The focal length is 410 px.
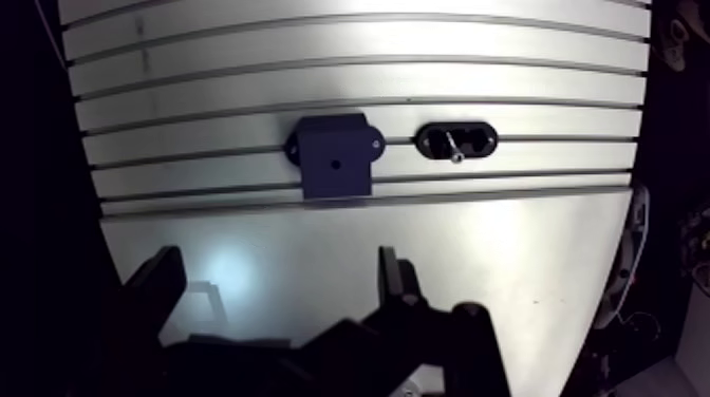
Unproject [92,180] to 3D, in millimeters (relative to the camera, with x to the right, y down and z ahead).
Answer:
(-368, -42, 491)

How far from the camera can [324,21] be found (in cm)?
42.1

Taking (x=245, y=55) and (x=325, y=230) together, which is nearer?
(x=245, y=55)

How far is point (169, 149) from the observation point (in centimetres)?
47.4

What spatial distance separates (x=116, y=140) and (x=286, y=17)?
0.272m

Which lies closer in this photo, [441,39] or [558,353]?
[441,39]

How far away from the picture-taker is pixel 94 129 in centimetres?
45.8

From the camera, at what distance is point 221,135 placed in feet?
1.542

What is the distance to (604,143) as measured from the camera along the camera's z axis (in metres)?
0.489

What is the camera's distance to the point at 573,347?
25.71 inches

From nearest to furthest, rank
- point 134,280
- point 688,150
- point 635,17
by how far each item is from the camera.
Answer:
point 134,280, point 635,17, point 688,150

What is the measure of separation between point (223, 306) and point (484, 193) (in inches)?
16.04

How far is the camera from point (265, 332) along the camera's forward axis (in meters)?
0.599

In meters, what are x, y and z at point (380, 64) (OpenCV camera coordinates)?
(0.034, -0.165, 0.440)

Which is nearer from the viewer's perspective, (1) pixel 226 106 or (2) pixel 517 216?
(1) pixel 226 106

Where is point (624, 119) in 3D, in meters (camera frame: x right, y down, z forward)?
(0.394, -0.129, 0.474)

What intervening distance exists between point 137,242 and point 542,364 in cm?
72.6

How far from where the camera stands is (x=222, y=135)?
470 millimetres

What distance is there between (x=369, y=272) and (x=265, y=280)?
0.476 ft

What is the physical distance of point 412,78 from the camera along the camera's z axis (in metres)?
0.448

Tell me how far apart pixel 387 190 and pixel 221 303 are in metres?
0.295

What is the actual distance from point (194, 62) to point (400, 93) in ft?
0.804

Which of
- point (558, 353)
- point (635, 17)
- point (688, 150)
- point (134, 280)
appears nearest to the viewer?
point (134, 280)
